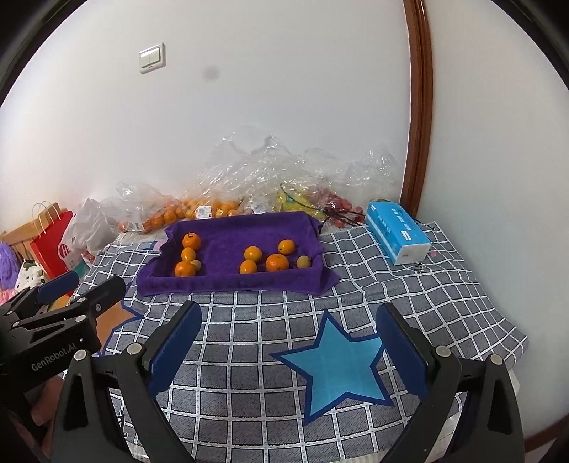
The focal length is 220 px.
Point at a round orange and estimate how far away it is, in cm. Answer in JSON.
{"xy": [275, 263], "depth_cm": 39.1}
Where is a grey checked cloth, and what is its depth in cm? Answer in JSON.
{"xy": [234, 404], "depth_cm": 21.4}
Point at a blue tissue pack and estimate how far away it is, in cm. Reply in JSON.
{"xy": [400, 237], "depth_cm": 39.1}
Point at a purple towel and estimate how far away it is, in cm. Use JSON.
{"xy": [226, 237], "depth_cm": 51.1}
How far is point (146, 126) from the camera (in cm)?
49.1
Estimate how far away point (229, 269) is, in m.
0.422
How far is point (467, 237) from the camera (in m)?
0.436
